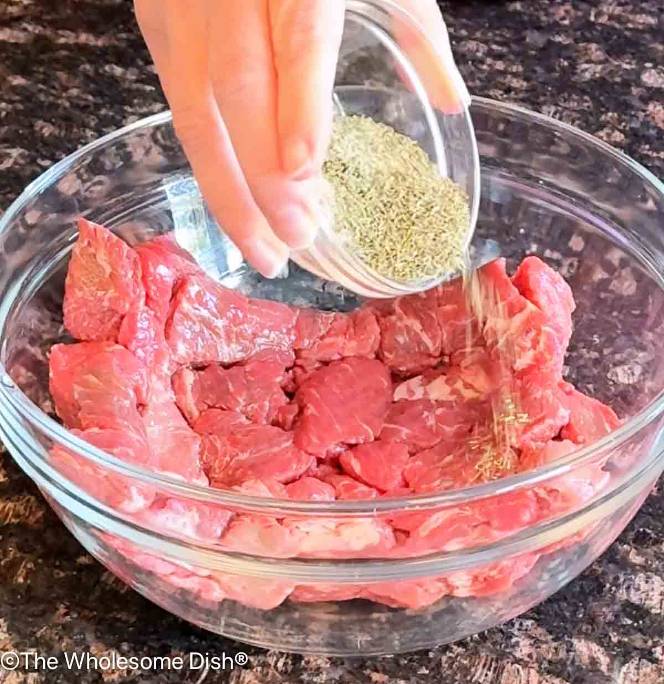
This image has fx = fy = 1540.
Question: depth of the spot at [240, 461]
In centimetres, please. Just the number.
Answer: 50.0

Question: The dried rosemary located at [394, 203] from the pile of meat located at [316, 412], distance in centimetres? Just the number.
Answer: 7.5

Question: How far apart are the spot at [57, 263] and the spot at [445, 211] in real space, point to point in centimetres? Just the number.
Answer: 13.8

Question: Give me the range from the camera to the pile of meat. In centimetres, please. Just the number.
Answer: 51.7

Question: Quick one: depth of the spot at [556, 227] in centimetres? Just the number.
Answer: 57.2

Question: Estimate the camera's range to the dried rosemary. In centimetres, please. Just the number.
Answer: 51.4

